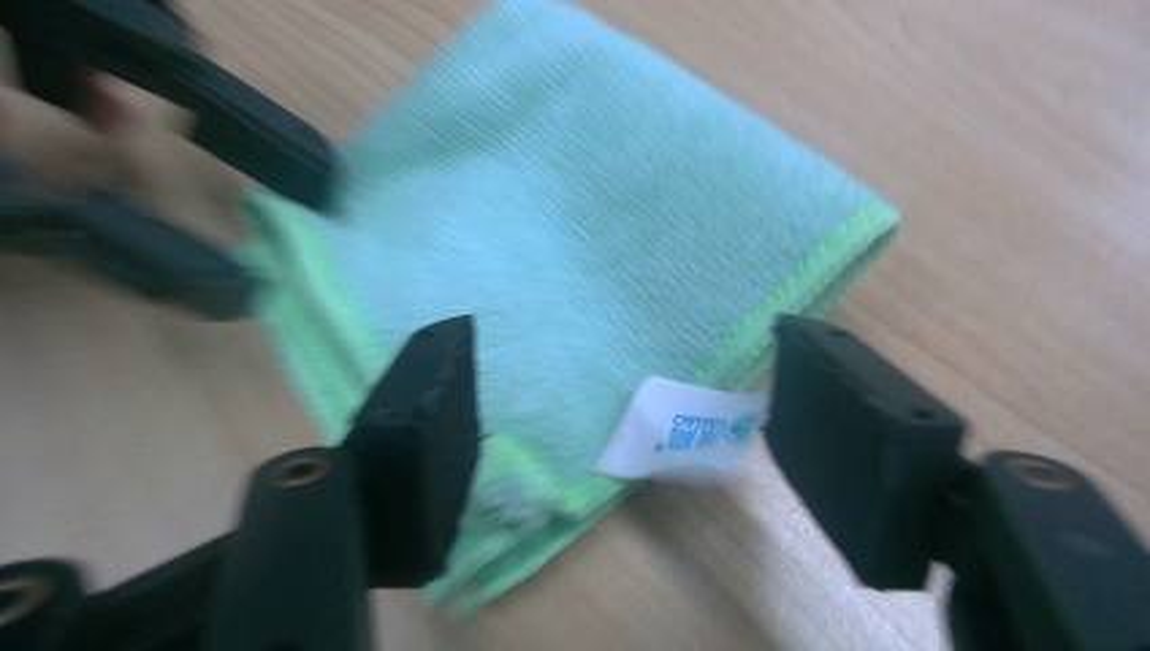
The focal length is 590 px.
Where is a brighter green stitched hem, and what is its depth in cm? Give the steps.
Position in the image: (809, 291)
Opposite edges: (717, 383), (892, 209)
Span in the image = √((892 − 717)² + (383 − 209)²) = 247 px
True span ≈ 5.1 cm
Depth = focal length × true span / span in the image = 590 × 5.1 / 247 = 12.2 cm
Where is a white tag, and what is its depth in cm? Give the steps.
Position in the image: (687, 427)
Opposite edges: (620, 425), (749, 445)
Span in the image = √((749 − 620)² + (445 − 425)²) = 131 px
True span ≈ 2.6 cm
Depth = focal length × true span / span in the image = 590 × 2.6 / 131 = 11.7 cm
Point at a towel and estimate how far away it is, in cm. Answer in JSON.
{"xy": [581, 204], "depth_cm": 15.9}
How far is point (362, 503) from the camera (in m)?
0.069
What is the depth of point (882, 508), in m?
0.069
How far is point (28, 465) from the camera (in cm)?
14.9
